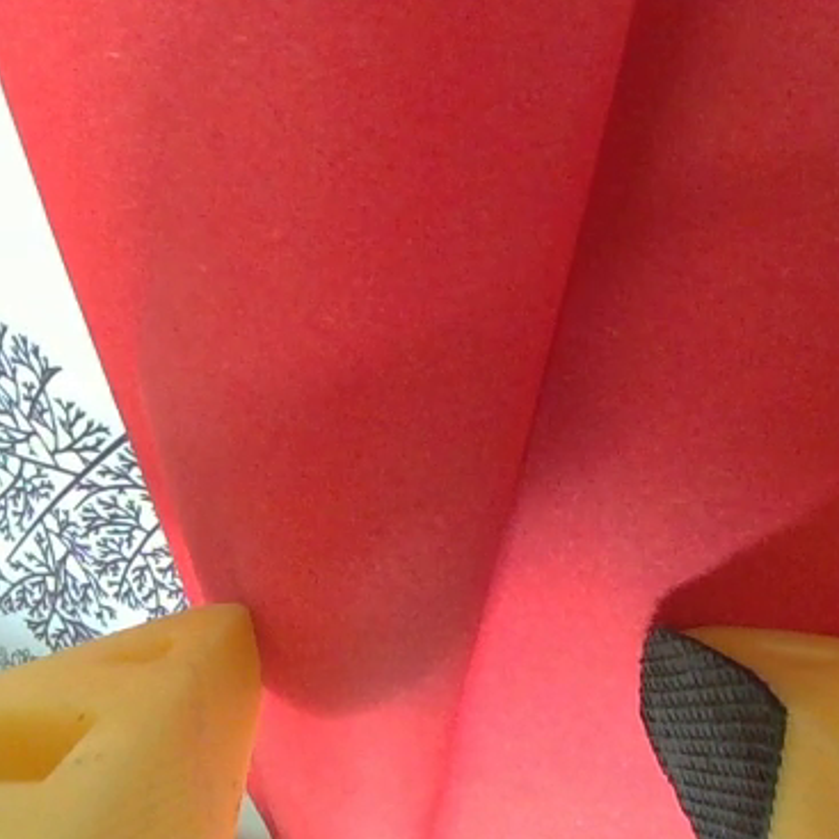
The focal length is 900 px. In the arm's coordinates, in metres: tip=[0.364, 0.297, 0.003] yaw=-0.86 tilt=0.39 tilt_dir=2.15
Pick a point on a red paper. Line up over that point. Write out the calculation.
Red paper: at (321, 12)
Where the gripper would land: (484, 638)
Error right in the image ≈ -0.009 m
Error up in the image ≈ 0.063 m
Image right, in the arm's axes = (cos(yaw), sin(yaw)) = (cos(-0.86), sin(-0.86)) = (0.652, -0.758)
Image up, in the arm's axes = (-sin(yaw), cos(yaw)) = (0.758, 0.652)
Move = error right × image right + error up × image up = -0.009 × (0.652, -0.758) + 0.063 × (0.758, 0.652) = (0.042, 0.048) m
Target = tip + move = (0.364, 0.297) + (0.042, 0.048) = (0.406, 0.345) m
Distance to move = √(0.042² + 0.048²) = 0.064 m
Lined up before moving (within 0.02 m)? 0.064 ≥ 0.02, so no
